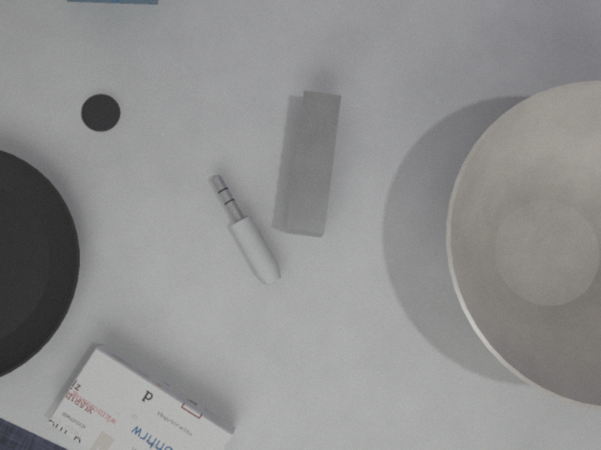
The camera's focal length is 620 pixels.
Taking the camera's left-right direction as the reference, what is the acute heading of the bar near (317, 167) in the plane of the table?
About 83 degrees
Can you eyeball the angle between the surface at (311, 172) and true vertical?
About 90 degrees
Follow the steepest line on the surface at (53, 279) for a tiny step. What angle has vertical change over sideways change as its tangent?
About 23 degrees
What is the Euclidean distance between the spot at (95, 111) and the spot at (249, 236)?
About 11.8 centimetres
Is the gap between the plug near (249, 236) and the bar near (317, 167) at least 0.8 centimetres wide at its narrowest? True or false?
True
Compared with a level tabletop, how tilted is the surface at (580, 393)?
About 62 degrees
